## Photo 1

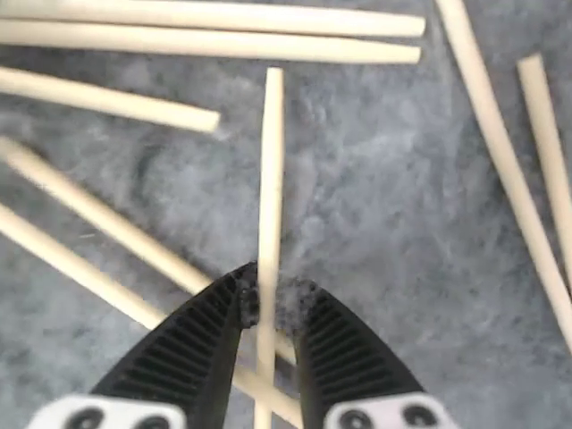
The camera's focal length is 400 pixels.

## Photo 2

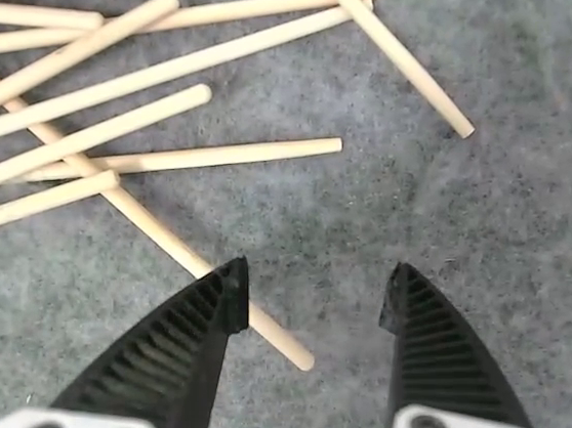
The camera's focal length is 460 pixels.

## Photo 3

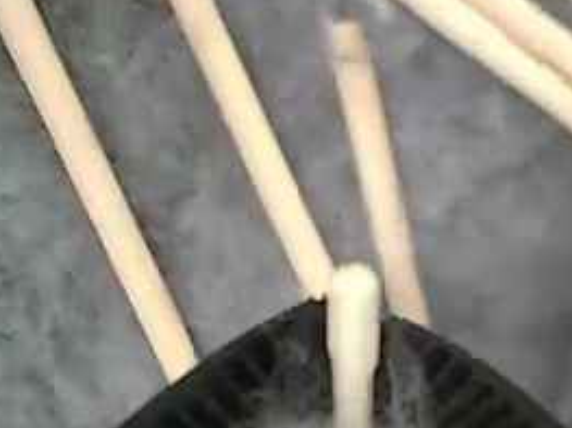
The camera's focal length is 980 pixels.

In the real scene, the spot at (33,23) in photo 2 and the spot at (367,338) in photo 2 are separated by 15 cm, point to point.
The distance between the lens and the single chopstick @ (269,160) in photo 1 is 11 cm.
